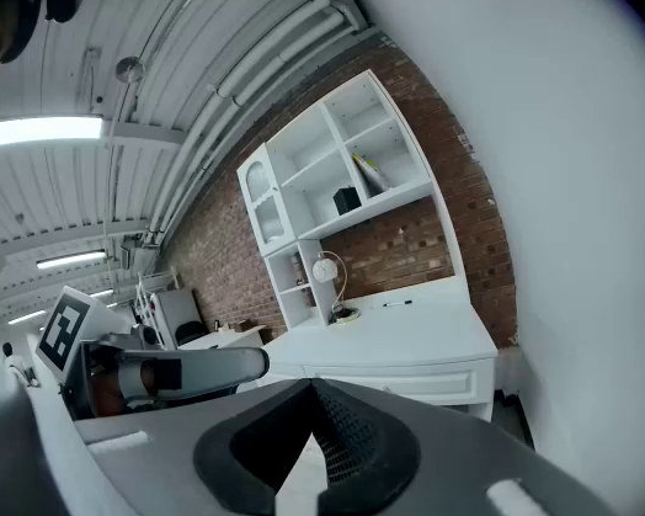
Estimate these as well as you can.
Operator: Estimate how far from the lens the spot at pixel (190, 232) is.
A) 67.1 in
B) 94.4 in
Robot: B
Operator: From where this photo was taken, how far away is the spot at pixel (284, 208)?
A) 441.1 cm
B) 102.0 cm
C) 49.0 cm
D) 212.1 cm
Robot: B
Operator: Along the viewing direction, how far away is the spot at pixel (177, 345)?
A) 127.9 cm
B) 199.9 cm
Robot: B
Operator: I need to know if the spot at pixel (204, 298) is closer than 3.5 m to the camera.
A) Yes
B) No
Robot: A
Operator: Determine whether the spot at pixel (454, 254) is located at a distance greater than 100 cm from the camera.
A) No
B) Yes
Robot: A
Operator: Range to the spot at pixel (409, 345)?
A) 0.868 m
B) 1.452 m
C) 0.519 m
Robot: C
